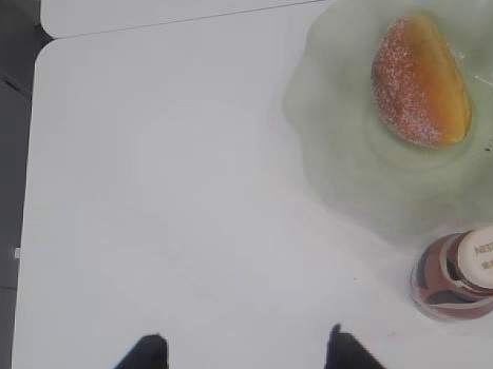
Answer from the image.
Give me the longest visible dimension of the bread. In cm, please. Round it. Spell it out.
Answer: Ten centimetres.
